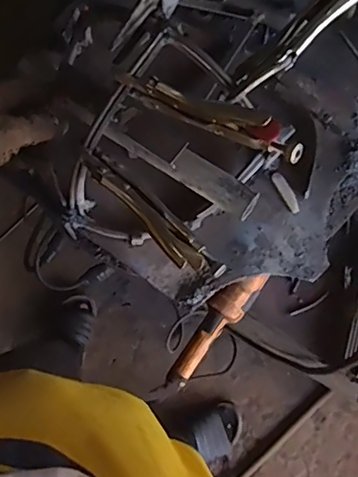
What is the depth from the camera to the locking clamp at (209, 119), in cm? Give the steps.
Opposite edges: (119, 76), (303, 150)
True span parallel to the image plane ≈ 16.1 cm
Apparent span = √((303 - 119)² + (150 - 76)²) = 198 px
Focal length ≈ 520 px
Distance = focal length · true span / apparent span = 520 · 16.1 / 198 = 42.3 cm
